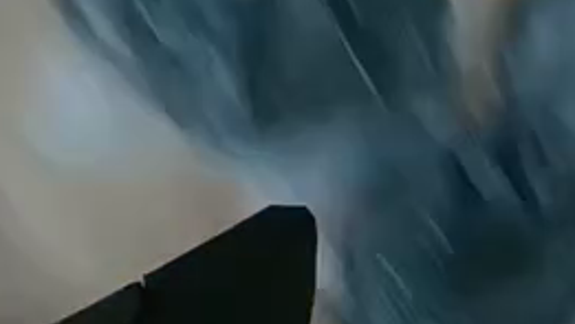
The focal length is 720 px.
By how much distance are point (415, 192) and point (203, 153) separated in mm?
55

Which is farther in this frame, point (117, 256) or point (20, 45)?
point (117, 256)

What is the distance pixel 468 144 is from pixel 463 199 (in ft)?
0.06

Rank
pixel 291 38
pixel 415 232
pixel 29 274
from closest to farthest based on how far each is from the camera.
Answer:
pixel 291 38 → pixel 415 232 → pixel 29 274

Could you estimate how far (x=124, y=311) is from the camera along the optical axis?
0.245 ft

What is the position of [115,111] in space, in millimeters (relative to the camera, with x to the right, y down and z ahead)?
(-40, -13, 187)

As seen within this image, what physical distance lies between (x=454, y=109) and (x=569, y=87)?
2.9cm

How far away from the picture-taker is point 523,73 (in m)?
0.16

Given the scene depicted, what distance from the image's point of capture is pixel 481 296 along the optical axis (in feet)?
0.66

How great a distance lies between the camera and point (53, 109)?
189mm

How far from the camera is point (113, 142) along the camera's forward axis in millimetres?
192

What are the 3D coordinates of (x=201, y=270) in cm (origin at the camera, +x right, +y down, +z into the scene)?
(-0.9, 1.2, 8.3)

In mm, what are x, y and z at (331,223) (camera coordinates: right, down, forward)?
(12, 16, 195)

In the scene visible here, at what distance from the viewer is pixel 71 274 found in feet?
0.71

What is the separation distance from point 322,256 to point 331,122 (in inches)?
1.66

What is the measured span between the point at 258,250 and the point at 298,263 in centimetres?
1.1

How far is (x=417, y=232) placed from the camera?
19.3 cm

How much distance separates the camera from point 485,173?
180 mm

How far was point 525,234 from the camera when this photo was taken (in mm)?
188

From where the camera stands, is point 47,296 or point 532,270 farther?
point 47,296

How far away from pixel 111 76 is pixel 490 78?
91 mm

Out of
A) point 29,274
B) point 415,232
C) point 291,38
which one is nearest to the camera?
point 291,38

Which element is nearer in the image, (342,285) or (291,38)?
(291,38)
